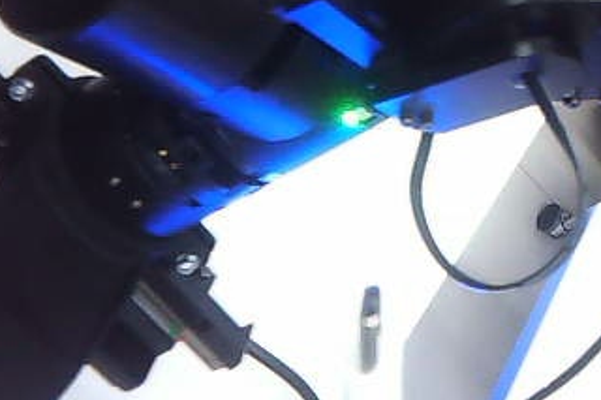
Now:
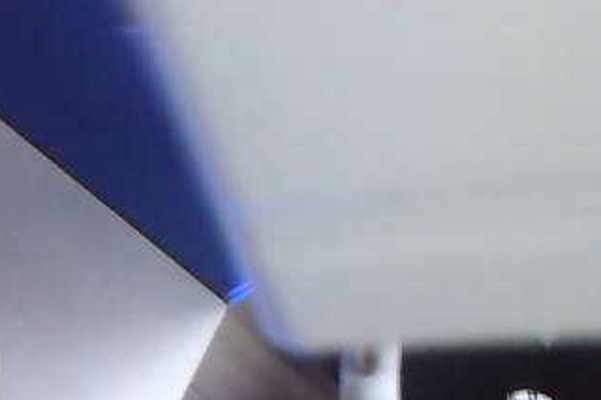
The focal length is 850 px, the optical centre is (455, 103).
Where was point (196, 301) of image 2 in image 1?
hidden
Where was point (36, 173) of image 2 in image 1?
out of view
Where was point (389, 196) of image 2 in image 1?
out of view
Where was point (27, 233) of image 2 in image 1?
out of view
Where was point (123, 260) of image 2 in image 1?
out of view
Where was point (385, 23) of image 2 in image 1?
out of view
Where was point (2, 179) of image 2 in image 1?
out of view
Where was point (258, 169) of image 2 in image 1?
out of view
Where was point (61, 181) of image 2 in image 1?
out of view
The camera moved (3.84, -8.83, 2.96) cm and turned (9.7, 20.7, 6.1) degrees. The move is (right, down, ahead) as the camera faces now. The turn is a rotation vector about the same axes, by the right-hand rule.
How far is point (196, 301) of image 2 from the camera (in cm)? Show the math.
In image 1: hidden, so can't triangulate
Depth ~ 67.2 cm
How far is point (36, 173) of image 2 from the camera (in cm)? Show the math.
In image 1: out of view, so can't triangulate
Depth ~ 62.6 cm
